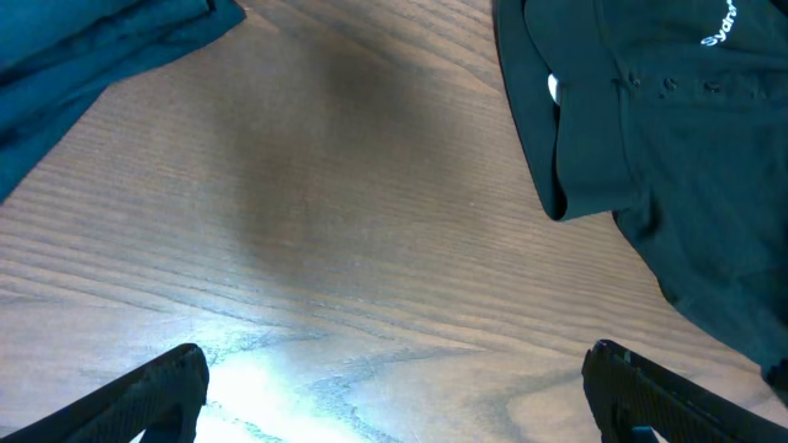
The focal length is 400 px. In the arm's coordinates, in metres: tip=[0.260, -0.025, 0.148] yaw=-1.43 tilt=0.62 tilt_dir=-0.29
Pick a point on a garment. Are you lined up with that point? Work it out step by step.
Garment: pixel (78, 43)
Going straight down, the gripper lands at: (320, 301)
Gap right in the picture ~ -0.127 m
Gap up in the picture ~ 0.131 m
Picture right, in the arm's axes = (cos(yaw), sin(yaw)) = (cos(-1.43), sin(-1.43)) = (0.140, -0.990)
Picture up, in the arm's axes = (-sin(yaw), cos(yaw)) = (0.990, 0.140)
Move = gap right * picture right + gap up * picture up = -0.127 * (0.140, -0.990) + 0.131 * (0.990, 0.140) = (0.112, 0.144) m
New position = tip + move = (0.260, -0.025) + (0.112, 0.144) = (0.372, 0.119) m
Distance to move = sqrt(0.112**2 + 0.144**2) = 0.182 m
Lined up (within 0.02 m)? 0.182 >= 0.02, so no
